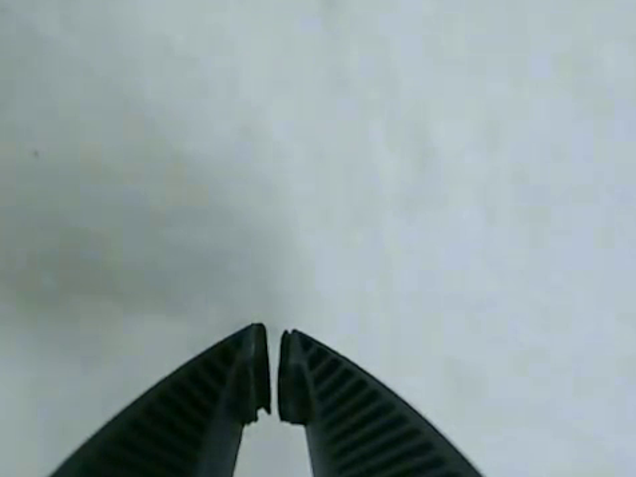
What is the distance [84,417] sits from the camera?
0.146m

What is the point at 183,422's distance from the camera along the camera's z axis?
0.320 feet

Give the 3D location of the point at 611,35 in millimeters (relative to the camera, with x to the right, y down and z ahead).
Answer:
(51, -35, 111)

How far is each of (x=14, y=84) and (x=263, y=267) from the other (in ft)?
0.194

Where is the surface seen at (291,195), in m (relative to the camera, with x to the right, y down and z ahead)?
(-0.005, -0.008, 0.120)

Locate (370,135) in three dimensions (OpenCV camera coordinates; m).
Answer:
(0.010, -0.019, 0.115)

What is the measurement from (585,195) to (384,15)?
52mm

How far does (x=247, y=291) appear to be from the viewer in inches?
5.07

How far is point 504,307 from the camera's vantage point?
0.428 ft

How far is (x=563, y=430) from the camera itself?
0.147 meters

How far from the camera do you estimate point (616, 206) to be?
12.3 centimetres

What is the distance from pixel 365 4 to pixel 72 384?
106mm

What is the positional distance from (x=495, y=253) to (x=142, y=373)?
0.275ft

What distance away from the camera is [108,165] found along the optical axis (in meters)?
0.120

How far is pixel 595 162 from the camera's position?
0.119 meters

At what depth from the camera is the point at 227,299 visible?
0.428 feet

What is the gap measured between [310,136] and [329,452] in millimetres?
57

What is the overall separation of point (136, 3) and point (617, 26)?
84mm
